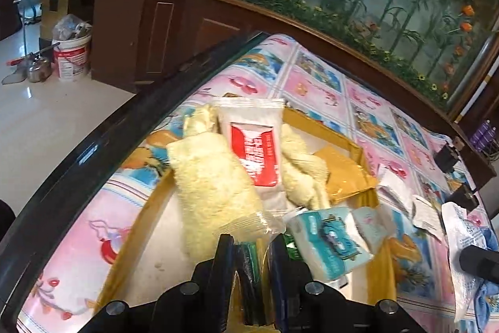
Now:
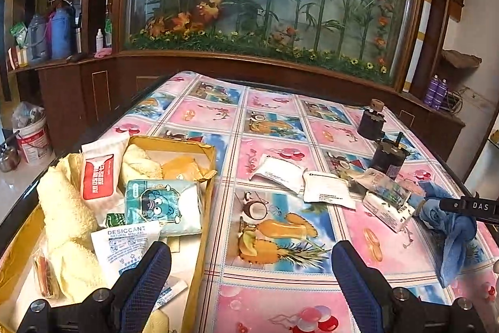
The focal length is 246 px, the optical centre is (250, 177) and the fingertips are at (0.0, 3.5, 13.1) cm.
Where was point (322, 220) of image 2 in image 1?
[424, 246]
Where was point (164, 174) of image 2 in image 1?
[328, 172]
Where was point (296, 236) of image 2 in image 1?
[410, 258]
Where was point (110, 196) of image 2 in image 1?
[273, 186]
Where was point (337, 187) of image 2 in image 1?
[433, 218]
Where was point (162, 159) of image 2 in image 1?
[311, 145]
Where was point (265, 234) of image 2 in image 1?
[392, 252]
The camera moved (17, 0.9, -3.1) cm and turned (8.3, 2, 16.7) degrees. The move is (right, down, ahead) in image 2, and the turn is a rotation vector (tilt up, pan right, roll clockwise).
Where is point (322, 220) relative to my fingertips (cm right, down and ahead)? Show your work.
Same point in image 1: (424, 246)
Lens distortion: too large to triangulate
Depth by eye ≈ 30.3 cm
Right of the camera ≈ 9.2 cm
Down from the camera ≈ 5.5 cm
From the fingertips = (right, down, depth) − fingertips = (9.2, 5.5, 30.3) − (0.0, 3.5, 13.1) = (9.2, 2.0, 17.2) cm
Is that point where the fingertips would close? no
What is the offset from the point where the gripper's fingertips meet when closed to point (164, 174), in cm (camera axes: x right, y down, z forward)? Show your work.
Same point in image 1: (328, 172)
Lens distortion: small
Corrected for the turn = (328, 172) rotated by (-8.3, -2, -16.7) degrees = (319, 186)
Disparity in x = 319 − 164 = 155 px
Pixels from centre = 319 − 250 = 69 px
Depth = (focal length × move right − pixels from centre × move ahead) / disparity = (246 × 17 − 69 × (-3.1)) / 155 = (4182 − (-213.9)) / 155 = 4395.9 / 155 = 28.4 cm
Right of the camera ≈ -10.4 cm
Down from the camera ≈ -0.3 cm
From the fingertips = (right, down, depth) − fingertips = (-10.4, -0.3, 28.4) − (0.0, 3.5, 13.1) = (-10.4, -3.8, 15.3) cm
Is that point where the fingertips would close? no
